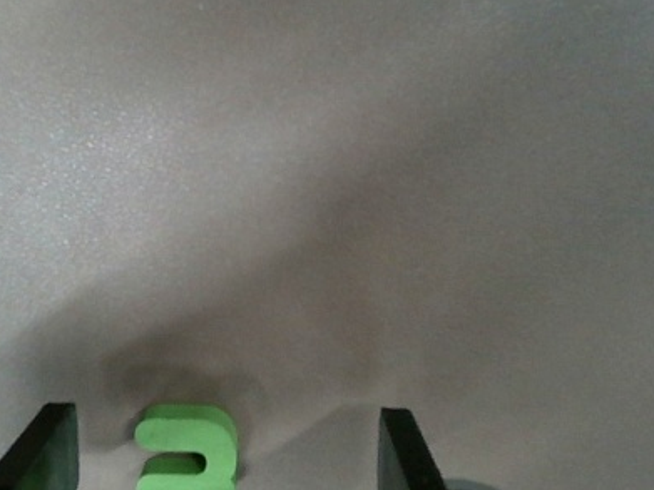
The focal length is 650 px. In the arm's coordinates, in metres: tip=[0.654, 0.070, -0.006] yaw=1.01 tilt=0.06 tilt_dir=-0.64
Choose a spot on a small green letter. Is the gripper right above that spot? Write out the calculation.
Small green letter: at (184, 452)
Spot straight below the gripper: (227, 449)
Offset right in the picture ≈ -0.010 m
Offset up in the picture ≈ 0.001 m
Picture right, in the arm's axes = (cos(yaw), sin(yaw)) = (cos(1.01), sin(1.01)) = (0.532, 0.847)
Picture up, in the arm's axes = (-sin(yaw), cos(yaw)) = (-0.847, 0.532)
Move = offset right × picture right + offset up × picture up = -0.010 × (0.532, 0.847) + 0.001 × (-0.847, 0.532) = (-0.006, -0.008) m
Goal = tip + move = (0.654, 0.070) + (-0.006, -0.008) = (0.648, 0.062) m
Length of the move = √((-0.006)² + (-0.008)²) = 0.010 m
Lined up (within 0.02 m)? 0.010 < 0.02, so yes
